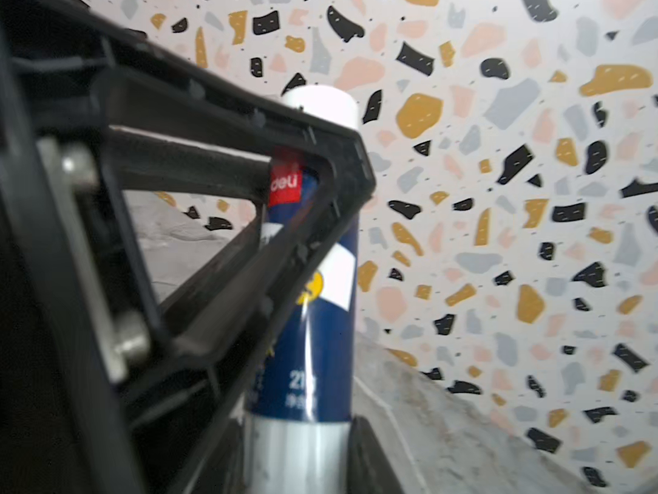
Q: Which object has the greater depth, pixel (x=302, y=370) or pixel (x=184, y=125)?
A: Pixel (x=302, y=370)
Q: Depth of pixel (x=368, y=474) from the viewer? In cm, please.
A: 7.9 centimeters
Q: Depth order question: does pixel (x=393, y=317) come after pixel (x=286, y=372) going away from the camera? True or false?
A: True
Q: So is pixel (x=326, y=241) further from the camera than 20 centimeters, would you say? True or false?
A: False
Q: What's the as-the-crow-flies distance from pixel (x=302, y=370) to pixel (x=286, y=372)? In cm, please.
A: 0.3 centimeters
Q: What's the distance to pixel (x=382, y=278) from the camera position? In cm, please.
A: 69.8 centimeters
